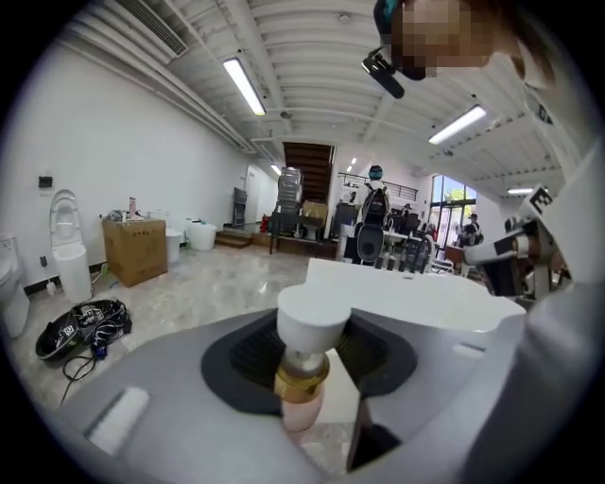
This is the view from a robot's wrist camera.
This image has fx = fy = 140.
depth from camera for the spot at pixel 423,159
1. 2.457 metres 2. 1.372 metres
1
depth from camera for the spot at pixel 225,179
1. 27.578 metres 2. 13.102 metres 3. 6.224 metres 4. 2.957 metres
4
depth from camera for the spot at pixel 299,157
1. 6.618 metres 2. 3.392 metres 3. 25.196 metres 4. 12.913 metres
2
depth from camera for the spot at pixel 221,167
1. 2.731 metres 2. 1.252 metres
1
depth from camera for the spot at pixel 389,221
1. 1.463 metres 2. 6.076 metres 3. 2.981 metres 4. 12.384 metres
3
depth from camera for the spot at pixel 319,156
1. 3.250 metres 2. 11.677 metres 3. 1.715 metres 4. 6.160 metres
1
